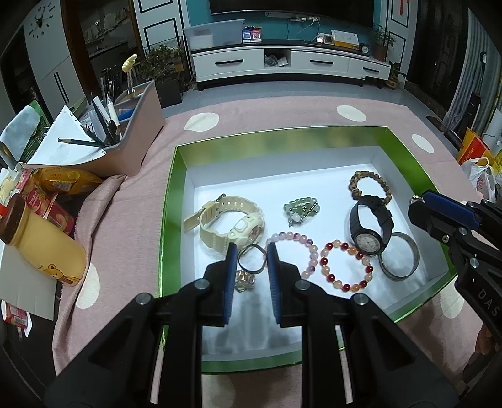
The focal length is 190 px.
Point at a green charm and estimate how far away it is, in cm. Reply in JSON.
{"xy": [300, 210], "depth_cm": 20.2}
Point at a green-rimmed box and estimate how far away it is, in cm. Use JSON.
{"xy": [168, 219], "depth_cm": 14.5}
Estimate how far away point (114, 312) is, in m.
0.150
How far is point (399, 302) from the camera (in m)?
0.136
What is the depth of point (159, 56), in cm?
119.5
